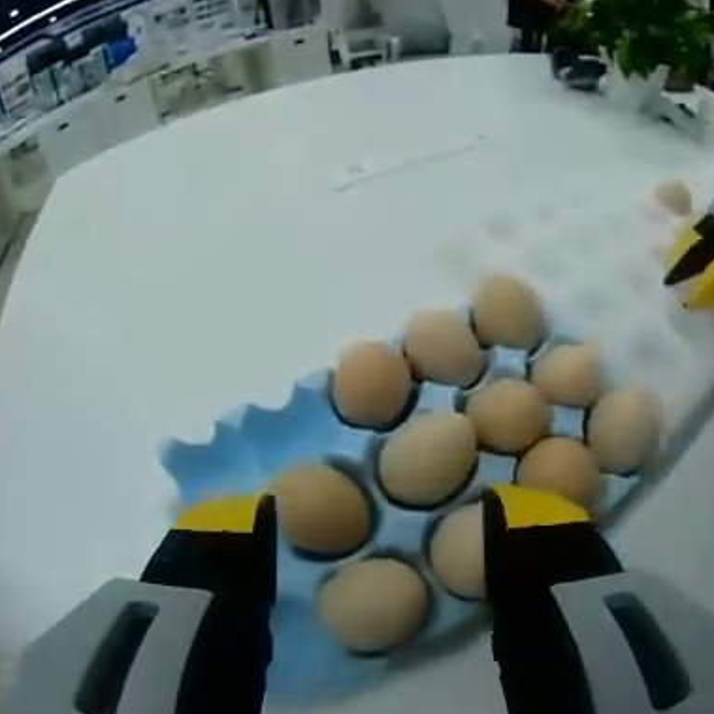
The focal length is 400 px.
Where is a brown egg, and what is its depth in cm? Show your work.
Location: (372, 379)
Endpoints: (332, 386), (411, 386)
Apparent size = 411 - 332 = 79 px
Physical size ≈ 4.0 cm
Depth = focal length * physical size / apparent size = 400 * 4.0 / 79 = 20.3 cm
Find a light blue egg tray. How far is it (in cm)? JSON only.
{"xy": [255, 441], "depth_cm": 19.8}
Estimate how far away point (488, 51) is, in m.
2.218
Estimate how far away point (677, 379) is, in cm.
18.9
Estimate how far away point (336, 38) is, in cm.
234.5
